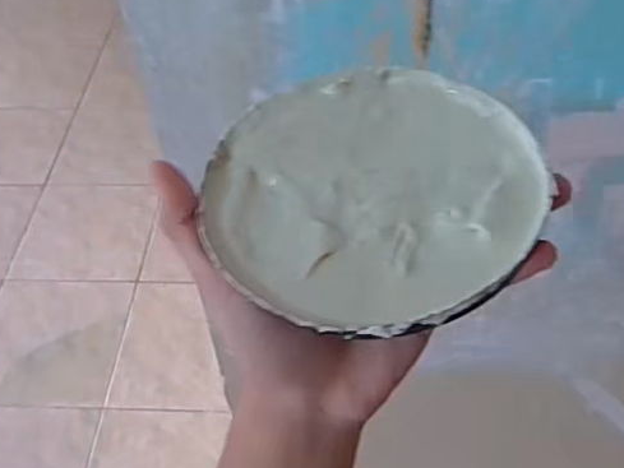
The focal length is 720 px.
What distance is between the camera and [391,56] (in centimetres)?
46.9

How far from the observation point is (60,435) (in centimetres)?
166.1

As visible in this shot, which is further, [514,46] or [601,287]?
[601,287]

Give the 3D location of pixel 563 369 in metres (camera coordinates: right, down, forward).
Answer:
(0.259, 0.139, 0.741)

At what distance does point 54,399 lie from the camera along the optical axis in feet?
5.80

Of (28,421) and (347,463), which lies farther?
(28,421)

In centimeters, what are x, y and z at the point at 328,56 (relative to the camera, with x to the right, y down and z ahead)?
(1.1, -11.7, 47.3)

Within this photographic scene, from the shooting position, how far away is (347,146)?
0.34 meters

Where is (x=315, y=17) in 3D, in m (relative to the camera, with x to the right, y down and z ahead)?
(0.002, -0.137, 0.455)

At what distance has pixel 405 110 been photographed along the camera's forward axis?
35.2 centimetres

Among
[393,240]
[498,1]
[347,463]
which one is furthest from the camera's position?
[498,1]

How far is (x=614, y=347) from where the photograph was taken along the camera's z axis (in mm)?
711

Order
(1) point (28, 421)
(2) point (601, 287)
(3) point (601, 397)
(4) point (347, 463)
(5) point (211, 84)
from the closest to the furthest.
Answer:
(4) point (347, 463) → (5) point (211, 84) → (2) point (601, 287) → (3) point (601, 397) → (1) point (28, 421)

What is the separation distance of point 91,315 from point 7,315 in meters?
0.22

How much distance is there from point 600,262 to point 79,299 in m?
1.60

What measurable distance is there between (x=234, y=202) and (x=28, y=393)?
1646 mm

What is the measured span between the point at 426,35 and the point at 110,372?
1.51m

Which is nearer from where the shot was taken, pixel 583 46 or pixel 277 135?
pixel 277 135

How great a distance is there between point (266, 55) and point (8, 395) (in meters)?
1.59

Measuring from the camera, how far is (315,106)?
353mm

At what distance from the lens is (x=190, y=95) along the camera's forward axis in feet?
1.66

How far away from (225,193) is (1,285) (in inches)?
74.99

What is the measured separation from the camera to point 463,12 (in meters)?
0.45
